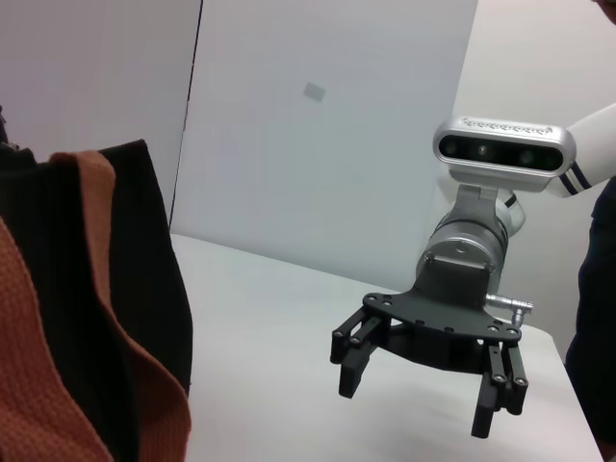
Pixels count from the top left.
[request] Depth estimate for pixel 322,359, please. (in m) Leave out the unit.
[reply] 0.597
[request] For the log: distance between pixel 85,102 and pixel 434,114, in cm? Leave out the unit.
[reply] 50.6
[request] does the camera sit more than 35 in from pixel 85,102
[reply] no
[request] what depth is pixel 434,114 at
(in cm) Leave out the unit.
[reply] 89.6
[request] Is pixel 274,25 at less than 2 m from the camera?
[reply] yes
